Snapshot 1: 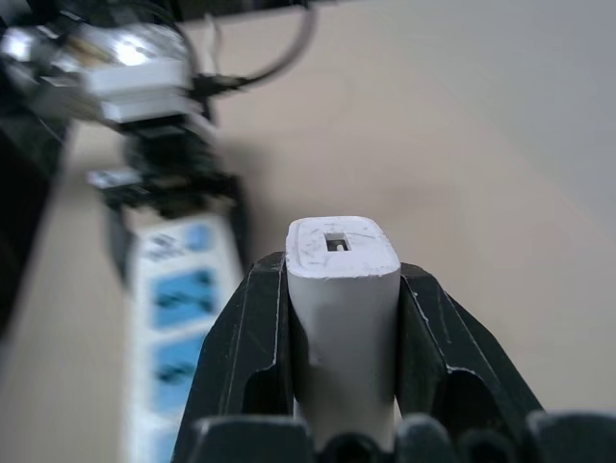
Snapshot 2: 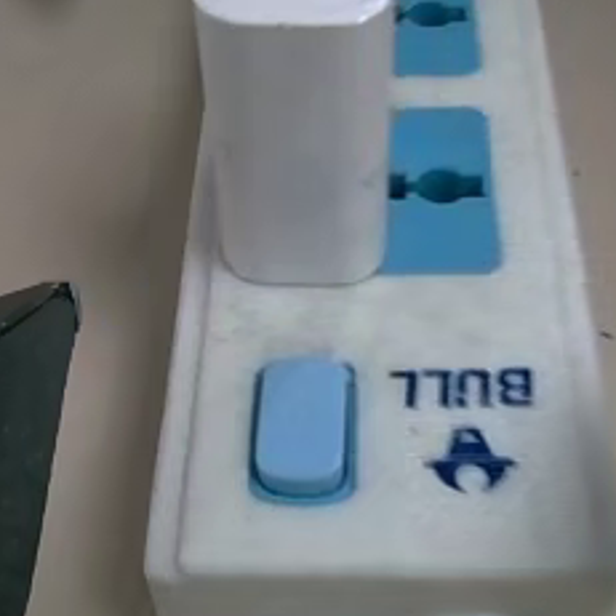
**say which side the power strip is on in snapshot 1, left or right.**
left

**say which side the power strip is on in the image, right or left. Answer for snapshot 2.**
right

